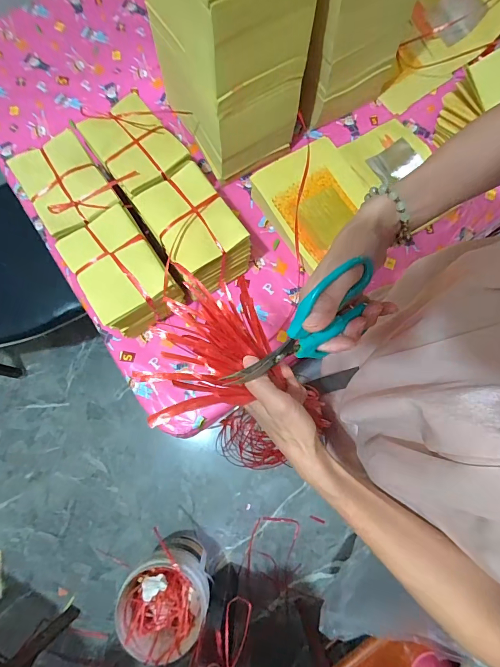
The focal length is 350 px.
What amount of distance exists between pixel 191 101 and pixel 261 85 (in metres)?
0.148

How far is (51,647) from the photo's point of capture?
1109 mm

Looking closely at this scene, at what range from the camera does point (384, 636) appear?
2.617 ft

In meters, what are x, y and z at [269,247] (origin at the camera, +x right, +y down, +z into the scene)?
(0.036, -0.162, 0.659)

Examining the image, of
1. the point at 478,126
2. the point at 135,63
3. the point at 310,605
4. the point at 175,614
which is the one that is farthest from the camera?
the point at 310,605

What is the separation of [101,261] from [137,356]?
0.185 metres

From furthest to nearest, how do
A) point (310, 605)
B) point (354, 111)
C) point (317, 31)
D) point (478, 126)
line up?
point (310, 605)
point (354, 111)
point (317, 31)
point (478, 126)

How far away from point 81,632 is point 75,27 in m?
1.717

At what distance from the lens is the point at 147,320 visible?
586 millimetres

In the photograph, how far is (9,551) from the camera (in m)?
1.210

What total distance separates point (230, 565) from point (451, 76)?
1466mm

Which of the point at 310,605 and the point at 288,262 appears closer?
the point at 288,262

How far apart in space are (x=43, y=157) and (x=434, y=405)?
0.652 meters

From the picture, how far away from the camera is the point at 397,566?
0.296 m

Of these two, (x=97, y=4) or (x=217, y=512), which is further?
(x=217, y=512)

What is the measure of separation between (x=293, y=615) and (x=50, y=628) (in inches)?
29.74

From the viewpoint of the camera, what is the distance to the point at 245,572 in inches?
46.82

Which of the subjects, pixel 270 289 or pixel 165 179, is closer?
pixel 165 179

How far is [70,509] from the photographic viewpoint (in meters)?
1.243

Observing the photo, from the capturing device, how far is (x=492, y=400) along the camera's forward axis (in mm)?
210

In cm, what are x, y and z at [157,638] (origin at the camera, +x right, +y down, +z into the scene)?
(-25.7, 85.1, 97.9)

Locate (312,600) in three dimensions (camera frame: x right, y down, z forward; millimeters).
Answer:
(209, 889, 1165)

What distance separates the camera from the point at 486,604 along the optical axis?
275 mm
